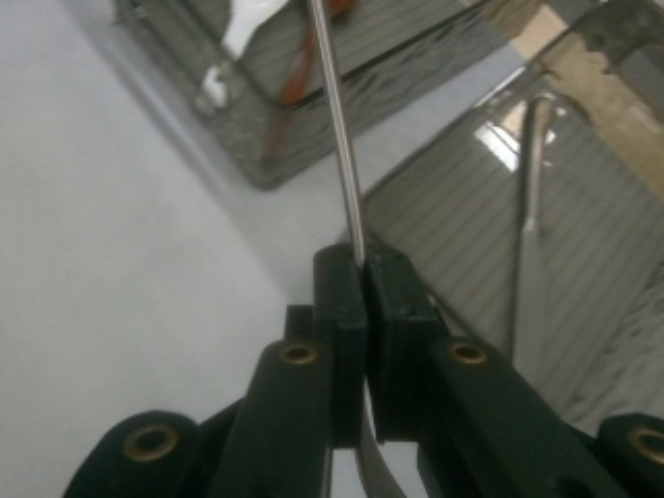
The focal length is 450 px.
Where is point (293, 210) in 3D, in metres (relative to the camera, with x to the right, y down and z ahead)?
(-0.022, -0.022, 0.254)

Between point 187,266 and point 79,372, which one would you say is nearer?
point 79,372

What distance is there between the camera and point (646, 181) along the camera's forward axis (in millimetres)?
331

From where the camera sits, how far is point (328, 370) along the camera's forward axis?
67 millimetres

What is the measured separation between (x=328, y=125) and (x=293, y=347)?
17.7 cm

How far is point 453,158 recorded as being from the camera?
293mm

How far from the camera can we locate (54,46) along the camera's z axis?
0.252 meters

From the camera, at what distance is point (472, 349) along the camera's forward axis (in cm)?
7.2

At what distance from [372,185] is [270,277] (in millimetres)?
84

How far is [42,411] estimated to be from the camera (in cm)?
19.1

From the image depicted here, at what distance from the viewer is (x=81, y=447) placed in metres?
0.190

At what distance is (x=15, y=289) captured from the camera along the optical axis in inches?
8.05

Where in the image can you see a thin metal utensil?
(337,125)

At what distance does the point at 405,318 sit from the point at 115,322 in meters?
0.179

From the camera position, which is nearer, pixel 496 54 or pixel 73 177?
pixel 73 177

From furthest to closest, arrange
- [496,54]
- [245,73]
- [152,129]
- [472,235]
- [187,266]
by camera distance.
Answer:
[496,54], [472,235], [152,129], [187,266], [245,73]

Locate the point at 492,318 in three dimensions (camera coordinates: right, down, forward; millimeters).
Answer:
(92, 40, 260)

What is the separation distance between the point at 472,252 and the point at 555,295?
0.189 feet
